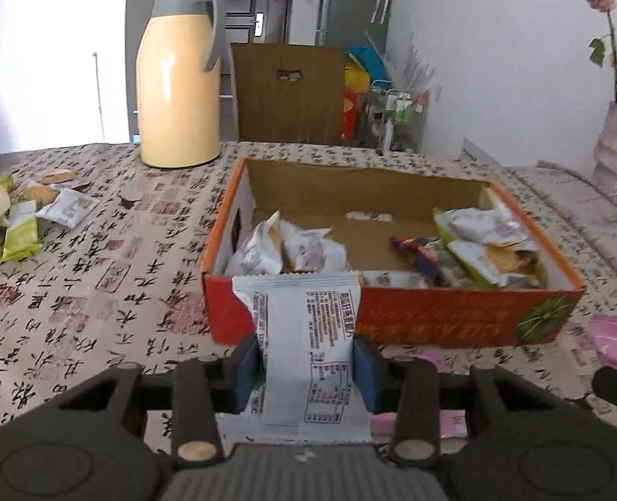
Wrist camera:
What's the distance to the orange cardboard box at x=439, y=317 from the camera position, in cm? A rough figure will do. about 27 cm
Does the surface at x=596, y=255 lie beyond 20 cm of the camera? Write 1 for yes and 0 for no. 1
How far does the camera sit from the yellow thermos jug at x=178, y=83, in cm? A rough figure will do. about 49 cm
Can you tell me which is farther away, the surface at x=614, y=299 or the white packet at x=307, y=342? the surface at x=614, y=299
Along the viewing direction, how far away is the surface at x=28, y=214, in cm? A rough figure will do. about 37 cm
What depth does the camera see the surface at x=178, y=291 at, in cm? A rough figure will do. about 33 cm
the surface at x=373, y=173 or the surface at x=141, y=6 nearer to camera the surface at x=373, y=173
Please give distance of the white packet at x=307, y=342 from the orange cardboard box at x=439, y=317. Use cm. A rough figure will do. about 18 cm
